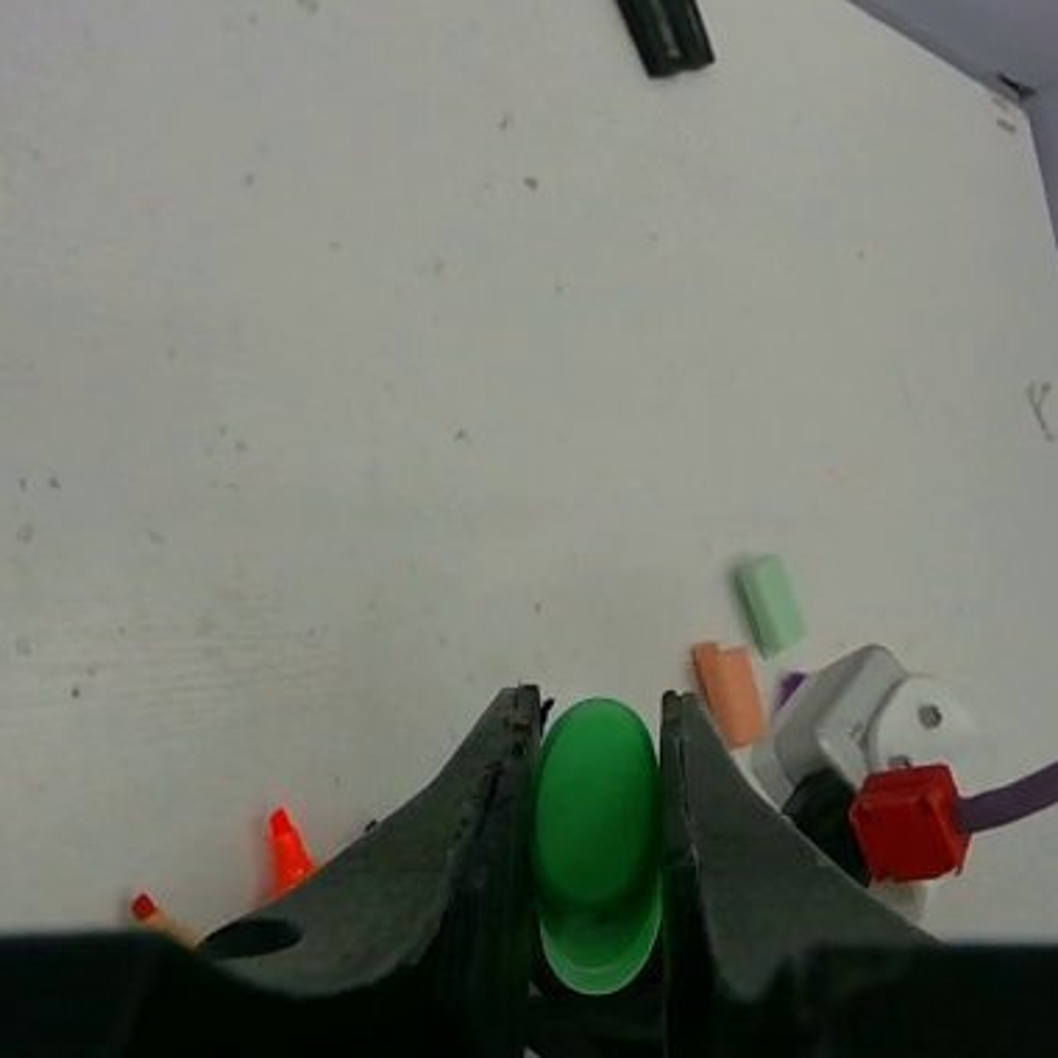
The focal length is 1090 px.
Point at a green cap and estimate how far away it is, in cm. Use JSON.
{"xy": [597, 822], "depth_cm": 12.2}
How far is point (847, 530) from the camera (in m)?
0.563
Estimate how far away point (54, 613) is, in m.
0.292
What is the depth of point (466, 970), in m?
0.063
